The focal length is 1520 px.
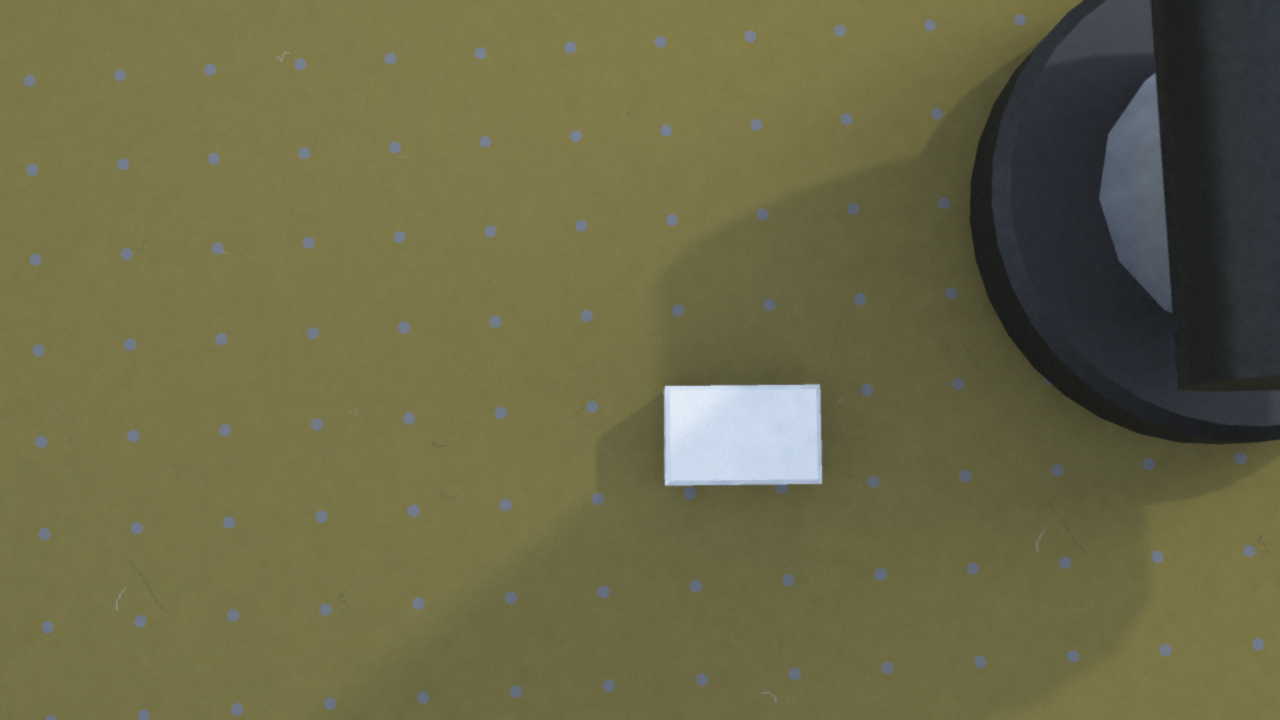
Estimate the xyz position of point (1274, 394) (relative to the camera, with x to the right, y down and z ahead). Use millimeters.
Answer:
(165, 9, 395)

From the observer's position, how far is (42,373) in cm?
43.1

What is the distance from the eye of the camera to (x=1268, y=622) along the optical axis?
1.396 ft

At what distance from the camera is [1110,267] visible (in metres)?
0.398

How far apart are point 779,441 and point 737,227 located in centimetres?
6.8

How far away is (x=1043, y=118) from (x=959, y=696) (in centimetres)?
16.0

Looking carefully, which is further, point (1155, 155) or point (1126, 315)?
point (1126, 315)

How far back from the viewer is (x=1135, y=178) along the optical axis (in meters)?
0.370

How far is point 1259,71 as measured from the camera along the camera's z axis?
0.286 m

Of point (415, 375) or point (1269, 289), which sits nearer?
point (1269, 289)

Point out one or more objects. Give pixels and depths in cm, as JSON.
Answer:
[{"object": "block", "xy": [742, 435], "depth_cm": 40.3}]

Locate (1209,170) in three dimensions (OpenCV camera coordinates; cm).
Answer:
(11.2, -3.7, 29.9)

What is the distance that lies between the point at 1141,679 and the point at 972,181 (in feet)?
0.482

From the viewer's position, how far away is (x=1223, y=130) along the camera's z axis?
0.964ft

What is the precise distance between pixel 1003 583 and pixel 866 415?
0.060 meters

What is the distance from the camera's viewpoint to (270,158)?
0.436m

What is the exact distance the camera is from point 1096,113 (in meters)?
0.401

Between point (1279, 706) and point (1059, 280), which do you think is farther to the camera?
point (1279, 706)
